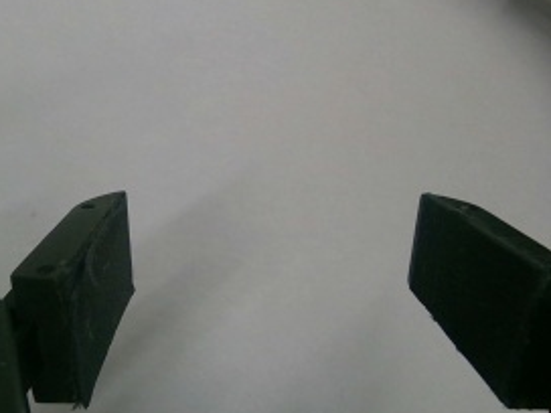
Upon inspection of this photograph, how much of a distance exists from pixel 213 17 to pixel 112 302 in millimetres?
180

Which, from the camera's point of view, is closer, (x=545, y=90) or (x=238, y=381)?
(x=238, y=381)

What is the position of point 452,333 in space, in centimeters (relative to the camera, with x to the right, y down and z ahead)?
(3.7, 2.7, 9.7)

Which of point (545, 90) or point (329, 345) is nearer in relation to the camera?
point (329, 345)

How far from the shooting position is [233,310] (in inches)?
6.02

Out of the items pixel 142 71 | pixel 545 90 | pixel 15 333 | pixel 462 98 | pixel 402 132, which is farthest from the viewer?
pixel 545 90

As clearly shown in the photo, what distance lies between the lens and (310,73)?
0.231 metres

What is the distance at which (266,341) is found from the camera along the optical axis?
6.01 inches

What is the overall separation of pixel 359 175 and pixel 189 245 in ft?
0.301

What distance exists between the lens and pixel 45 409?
115 millimetres

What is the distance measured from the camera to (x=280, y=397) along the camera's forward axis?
145 millimetres

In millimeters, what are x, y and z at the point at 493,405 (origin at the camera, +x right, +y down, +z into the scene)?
(84, 78, 179)

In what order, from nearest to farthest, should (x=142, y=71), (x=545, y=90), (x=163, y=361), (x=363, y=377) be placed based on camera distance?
(x=163, y=361) → (x=363, y=377) → (x=142, y=71) → (x=545, y=90)

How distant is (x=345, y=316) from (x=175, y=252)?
69 millimetres

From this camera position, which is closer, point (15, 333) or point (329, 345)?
point (15, 333)

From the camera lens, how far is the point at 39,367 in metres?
0.066

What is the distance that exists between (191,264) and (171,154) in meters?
0.047

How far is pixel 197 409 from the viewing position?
0.435 feet

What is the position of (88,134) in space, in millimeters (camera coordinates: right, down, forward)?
(-71, -27, 161)

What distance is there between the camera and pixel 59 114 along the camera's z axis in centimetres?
16.0

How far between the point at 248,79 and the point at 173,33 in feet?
0.136

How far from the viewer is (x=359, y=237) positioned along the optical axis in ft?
0.629

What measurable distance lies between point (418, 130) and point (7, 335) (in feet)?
0.741
